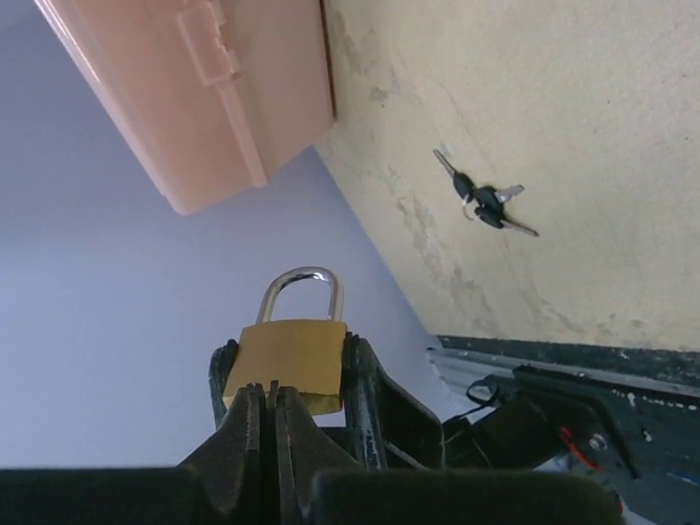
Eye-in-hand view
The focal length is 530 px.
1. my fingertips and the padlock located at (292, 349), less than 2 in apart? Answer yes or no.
yes
